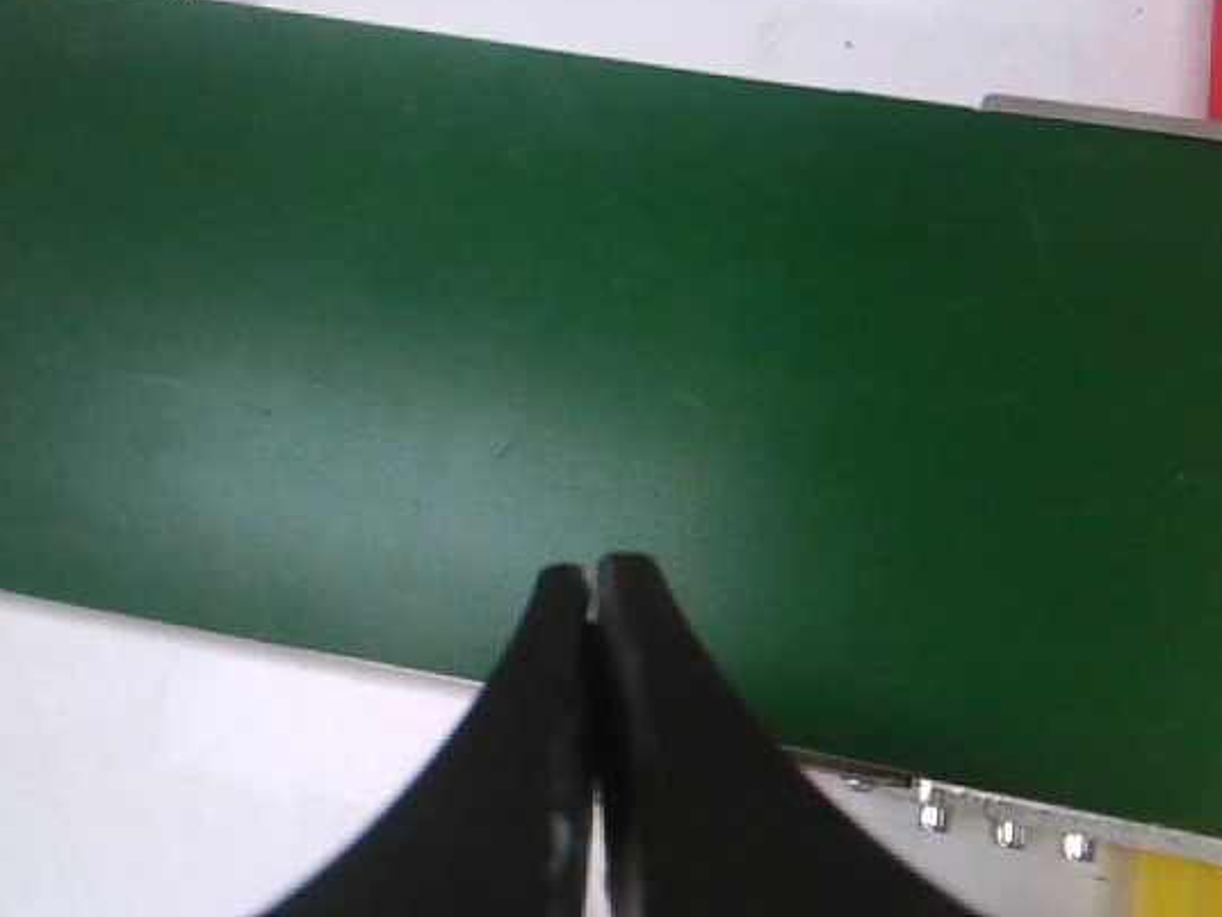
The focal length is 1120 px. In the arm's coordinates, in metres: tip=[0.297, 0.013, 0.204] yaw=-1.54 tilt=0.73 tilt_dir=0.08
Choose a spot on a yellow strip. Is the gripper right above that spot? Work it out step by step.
Yellow strip: pixel (1184, 881)
Going straight down, the gripper lands at: (650, 717)
Error right in the image ≈ 0.120 m
Error up in the image ≈ -0.036 m
Image right, in the arm's axes = (cos(yaw), sin(yaw)) = (cos(-1.54), sin(-1.54)) = (0.031, -1.000)
Image up, in the arm's axes = (-sin(yaw), cos(yaw)) = (1.000, 0.031)
Move = error right × image right + error up × image up = 0.120 × (0.031, -1.000) + (-0.036) × (1.000, 0.031) = (-0.032, -0.121) m
Goal = tip + move = (0.297, 0.013) + (-0.032, -0.121) = (0.265, -0.108) m
Length of the move = √((-0.032)² + (-0.121)²) = 0.125 m
Lined up (within 0.02 m)? 0.125 ≥ 0.02, so no
